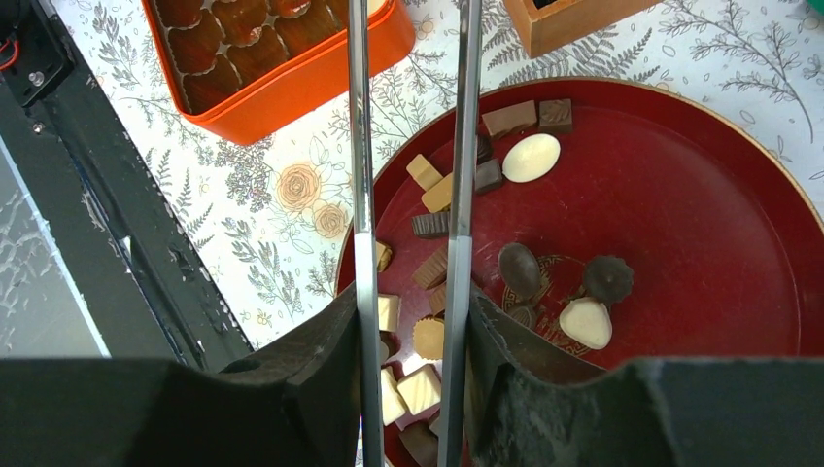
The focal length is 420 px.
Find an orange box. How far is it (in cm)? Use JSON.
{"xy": [304, 82], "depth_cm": 31.0}
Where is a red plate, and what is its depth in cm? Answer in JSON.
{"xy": [665, 194], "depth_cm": 27.4}
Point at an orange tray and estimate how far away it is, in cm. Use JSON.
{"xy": [270, 99], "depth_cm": 31.4}
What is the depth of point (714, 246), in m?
0.265
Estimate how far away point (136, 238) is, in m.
0.378
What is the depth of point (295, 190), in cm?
34.4
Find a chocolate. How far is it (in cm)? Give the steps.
Location: (507, 121)
Endpoints: (487, 127), (536, 111)
Size in pixels = sqrt((536 - 487)^2 + (127 - 111)^2) = 52 px
Actual size ≈ 3.4 cm
Depth = focal length * actual size / size in pixels = 420 * 3.4 / 52 = 27.5 cm
